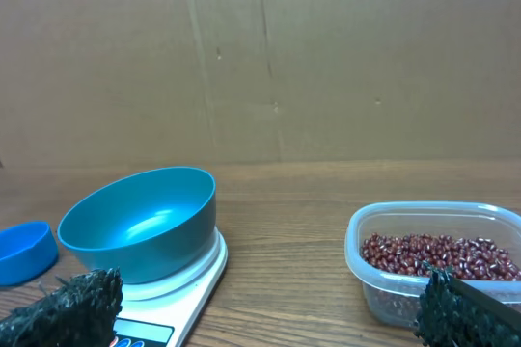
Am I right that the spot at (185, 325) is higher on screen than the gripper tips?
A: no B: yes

A

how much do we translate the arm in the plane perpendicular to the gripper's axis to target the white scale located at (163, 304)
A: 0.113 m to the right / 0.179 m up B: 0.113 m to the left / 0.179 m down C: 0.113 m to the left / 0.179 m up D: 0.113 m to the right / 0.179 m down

B

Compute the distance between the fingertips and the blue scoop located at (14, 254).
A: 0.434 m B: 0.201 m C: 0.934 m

A

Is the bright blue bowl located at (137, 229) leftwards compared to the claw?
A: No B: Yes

B

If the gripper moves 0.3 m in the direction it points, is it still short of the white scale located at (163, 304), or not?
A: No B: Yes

A

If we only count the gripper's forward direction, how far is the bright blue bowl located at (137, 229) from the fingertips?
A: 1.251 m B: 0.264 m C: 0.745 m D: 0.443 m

B

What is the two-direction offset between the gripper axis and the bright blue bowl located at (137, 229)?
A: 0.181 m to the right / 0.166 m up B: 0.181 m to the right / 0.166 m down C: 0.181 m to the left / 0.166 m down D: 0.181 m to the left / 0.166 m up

C

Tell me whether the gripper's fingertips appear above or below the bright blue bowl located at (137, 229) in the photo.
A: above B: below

B

